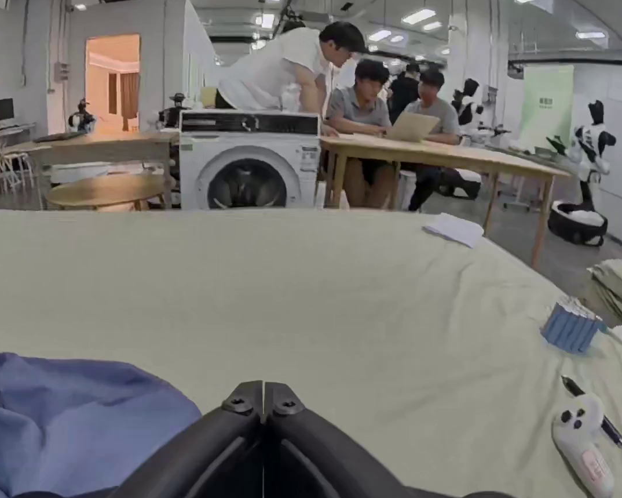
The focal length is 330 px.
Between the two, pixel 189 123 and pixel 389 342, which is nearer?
pixel 389 342

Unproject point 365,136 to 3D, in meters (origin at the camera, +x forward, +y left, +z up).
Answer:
(1.807, -0.325, 0.637)

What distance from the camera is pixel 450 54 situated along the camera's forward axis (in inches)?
220.34

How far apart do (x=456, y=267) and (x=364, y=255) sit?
0.20 meters

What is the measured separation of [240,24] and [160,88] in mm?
3261

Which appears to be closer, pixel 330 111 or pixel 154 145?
pixel 154 145

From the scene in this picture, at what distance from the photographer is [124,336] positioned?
360 millimetres

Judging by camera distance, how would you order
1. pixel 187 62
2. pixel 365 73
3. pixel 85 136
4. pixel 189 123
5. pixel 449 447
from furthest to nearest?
pixel 187 62 → pixel 365 73 → pixel 85 136 → pixel 189 123 → pixel 449 447

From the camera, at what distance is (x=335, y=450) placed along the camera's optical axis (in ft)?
0.24

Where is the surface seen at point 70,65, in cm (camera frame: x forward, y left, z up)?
(429.1, 429.4, 342.2)

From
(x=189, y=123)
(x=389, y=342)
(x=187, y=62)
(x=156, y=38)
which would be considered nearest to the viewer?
(x=389, y=342)

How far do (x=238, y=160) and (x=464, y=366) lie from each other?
1.15 metres

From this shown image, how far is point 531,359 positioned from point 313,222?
59.6cm

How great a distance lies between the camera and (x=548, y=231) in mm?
3161

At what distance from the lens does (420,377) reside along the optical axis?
1.188ft

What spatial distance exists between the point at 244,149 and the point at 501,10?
6.88m

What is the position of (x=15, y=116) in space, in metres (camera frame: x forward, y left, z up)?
(3.760, 4.991, 2.313)

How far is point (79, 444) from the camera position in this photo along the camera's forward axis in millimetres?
202

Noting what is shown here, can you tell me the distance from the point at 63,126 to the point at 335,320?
648.2 centimetres

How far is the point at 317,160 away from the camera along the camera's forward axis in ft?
4.44

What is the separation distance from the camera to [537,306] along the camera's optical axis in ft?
1.76

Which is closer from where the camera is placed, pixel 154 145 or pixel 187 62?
pixel 154 145

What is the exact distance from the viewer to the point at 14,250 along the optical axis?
51.0 cm
